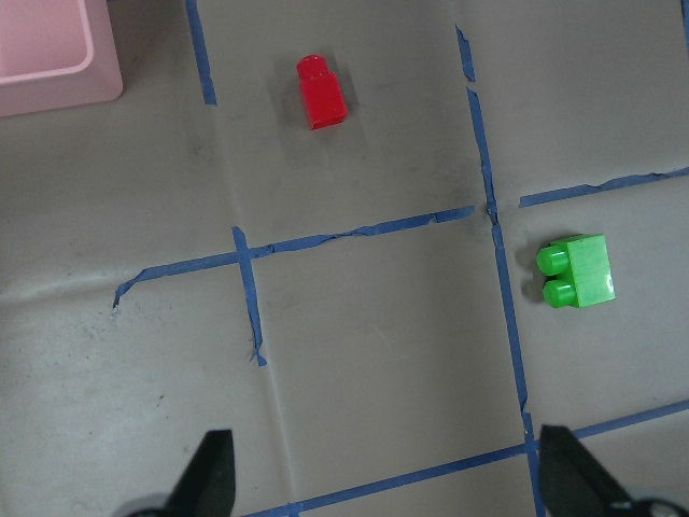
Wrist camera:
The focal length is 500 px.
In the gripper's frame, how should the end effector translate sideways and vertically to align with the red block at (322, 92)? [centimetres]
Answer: 3.3 centimetres to the left, 16.8 centimetres up.
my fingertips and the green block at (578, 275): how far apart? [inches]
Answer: Approx. 14.2 inches.
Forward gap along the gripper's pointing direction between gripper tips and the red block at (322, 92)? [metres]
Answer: Approx. 0.281 metres.
